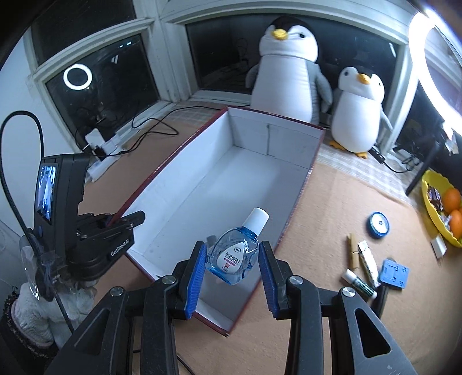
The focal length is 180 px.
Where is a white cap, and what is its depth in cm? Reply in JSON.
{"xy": [257, 219], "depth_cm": 12.9}
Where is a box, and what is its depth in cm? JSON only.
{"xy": [247, 159], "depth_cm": 36.2}
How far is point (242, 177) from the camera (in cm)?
33.6
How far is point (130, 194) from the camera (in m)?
0.347
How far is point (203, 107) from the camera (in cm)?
53.7
